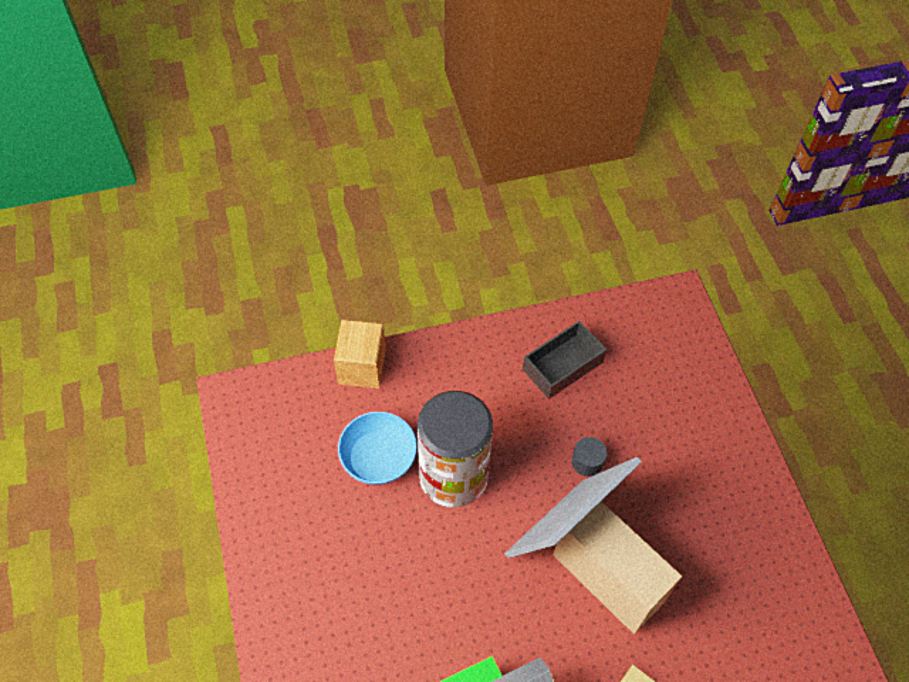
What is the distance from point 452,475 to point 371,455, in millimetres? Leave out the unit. 123
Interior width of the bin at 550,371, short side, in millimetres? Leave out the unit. 39
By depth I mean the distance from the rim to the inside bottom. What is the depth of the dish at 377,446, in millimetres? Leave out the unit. 22
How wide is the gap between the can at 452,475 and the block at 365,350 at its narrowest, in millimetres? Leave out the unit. 90
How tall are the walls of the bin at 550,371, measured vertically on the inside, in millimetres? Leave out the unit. 25
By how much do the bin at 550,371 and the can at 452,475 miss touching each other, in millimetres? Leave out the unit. 96
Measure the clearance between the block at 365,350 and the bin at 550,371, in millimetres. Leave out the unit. 143
